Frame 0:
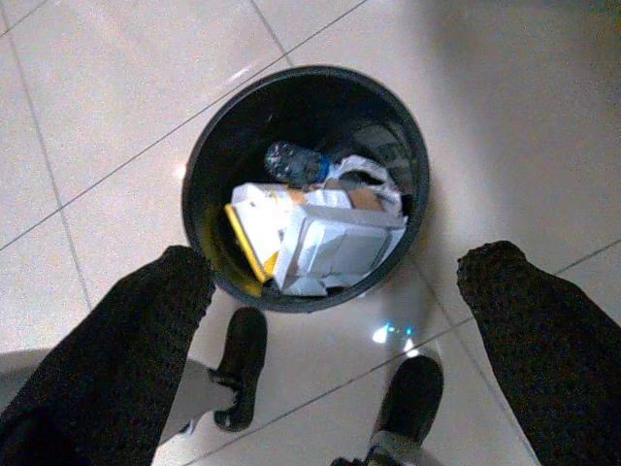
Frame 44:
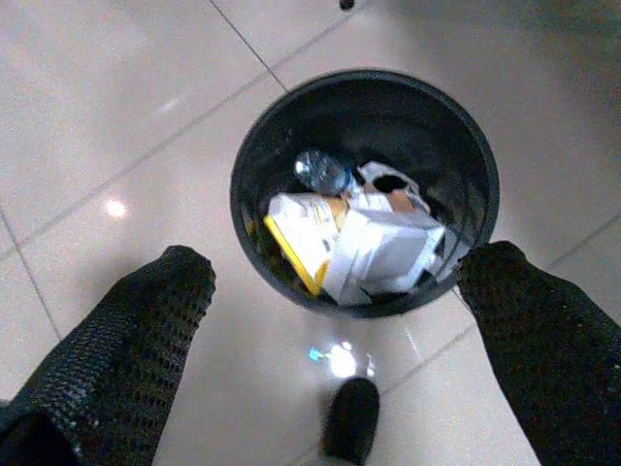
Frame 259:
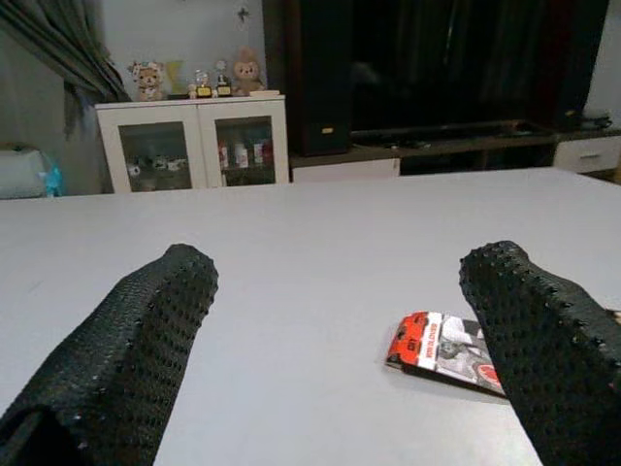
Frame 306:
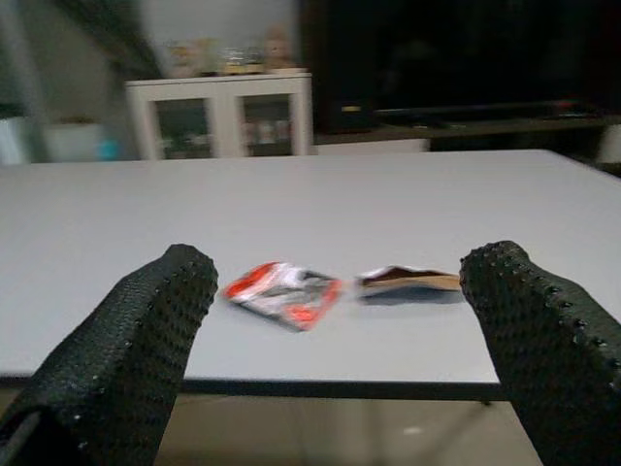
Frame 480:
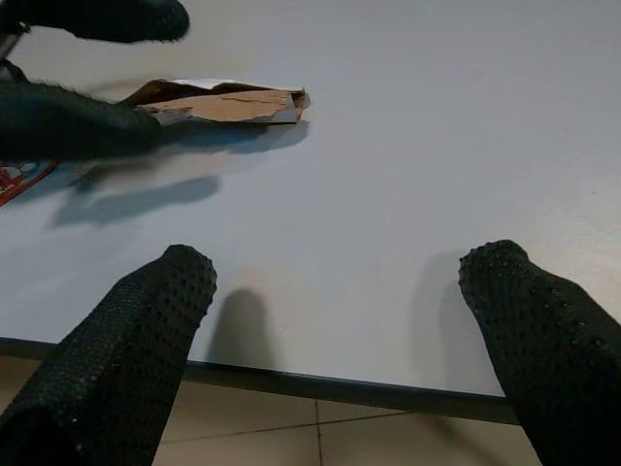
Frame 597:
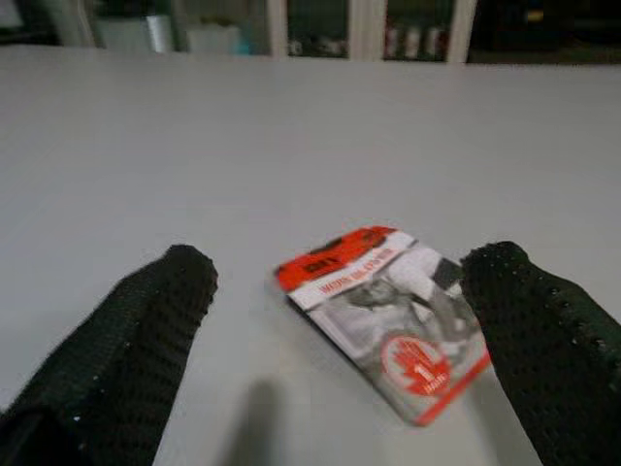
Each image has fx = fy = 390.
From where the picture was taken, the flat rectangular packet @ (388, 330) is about 15.2 cm away.
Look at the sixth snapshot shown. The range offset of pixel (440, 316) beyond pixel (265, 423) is 2.6 cm.
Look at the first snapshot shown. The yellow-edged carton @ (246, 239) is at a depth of 45.8 cm.
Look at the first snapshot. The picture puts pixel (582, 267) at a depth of 51.9 cm.
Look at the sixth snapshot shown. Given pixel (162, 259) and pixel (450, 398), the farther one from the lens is pixel (450, 398).
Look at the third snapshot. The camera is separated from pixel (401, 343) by 32.2 cm.
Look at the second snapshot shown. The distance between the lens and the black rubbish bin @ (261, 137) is 41.6 cm.
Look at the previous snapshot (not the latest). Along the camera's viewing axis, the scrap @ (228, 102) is 16.2 cm out.
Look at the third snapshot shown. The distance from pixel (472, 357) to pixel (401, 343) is 5.5 cm.
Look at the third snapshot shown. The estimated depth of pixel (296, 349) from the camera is 33.9 cm.
